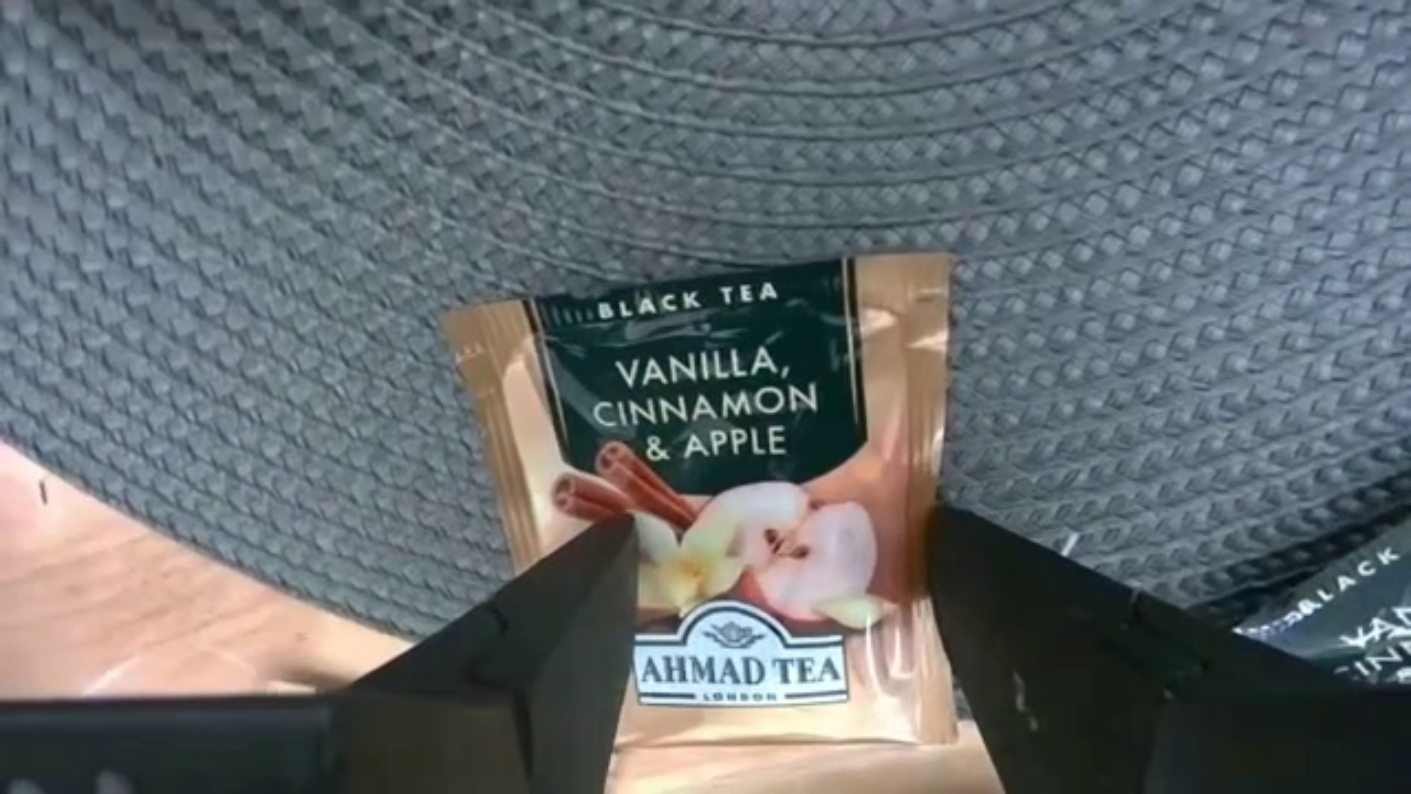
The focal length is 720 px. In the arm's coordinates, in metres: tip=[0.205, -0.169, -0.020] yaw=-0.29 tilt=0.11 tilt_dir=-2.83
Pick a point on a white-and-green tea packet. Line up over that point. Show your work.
White-and-green tea packet: at (728, 444)
Spot straight below the gripper: (777, 529)
Error right in the image ≈ -0.007 m
Error up in the image ≈ 0.018 m
Image right, in the arm's axes = (cos(yaw), sin(yaw)) = (cos(-0.29), sin(-0.29)) = (0.958, -0.286)
Image up, in the arm's axes = (-sin(yaw), cos(yaw)) = (0.286, 0.958)
Move = error right * image right + error up * image up = -0.007 * (0.958, -0.286) + 0.018 * (0.286, 0.958) = (-0.002, 0.019) m
New position = tip + move = (0.205, -0.169) + (-0.002, 0.019) = (0.203, -0.150) m
Length of the move = sqrt((-0.002)^2 + 0.019^2) = 0.019 m
Lined up before moving (within 0.02 m)? 0.019 < 0.02, so yes
